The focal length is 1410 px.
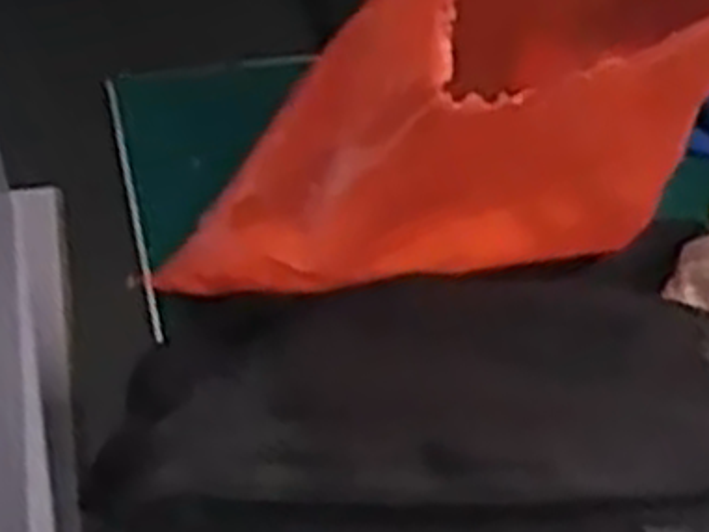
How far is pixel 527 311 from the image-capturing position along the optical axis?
1.798ft

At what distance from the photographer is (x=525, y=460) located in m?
0.515

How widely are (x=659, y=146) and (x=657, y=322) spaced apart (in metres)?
0.069

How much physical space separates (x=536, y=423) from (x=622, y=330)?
0.056 m

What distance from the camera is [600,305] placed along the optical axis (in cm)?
55.5

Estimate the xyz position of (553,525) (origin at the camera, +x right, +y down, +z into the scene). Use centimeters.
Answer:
(7.0, 9.2, 49.4)

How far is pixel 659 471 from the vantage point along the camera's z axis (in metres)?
0.521

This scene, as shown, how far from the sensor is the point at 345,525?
50.5cm

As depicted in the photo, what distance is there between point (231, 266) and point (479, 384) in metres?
0.130

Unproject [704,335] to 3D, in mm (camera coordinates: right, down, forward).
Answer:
(137, 27, 544)

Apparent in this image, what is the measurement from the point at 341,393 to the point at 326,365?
19 mm

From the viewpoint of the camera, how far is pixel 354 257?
53.5cm

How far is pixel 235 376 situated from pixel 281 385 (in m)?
0.023

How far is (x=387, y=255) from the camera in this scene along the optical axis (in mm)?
541

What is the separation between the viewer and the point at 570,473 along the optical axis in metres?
0.513

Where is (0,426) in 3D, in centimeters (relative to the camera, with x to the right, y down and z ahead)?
(-18.6, 8.8, 80.1)

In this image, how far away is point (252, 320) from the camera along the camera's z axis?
592mm
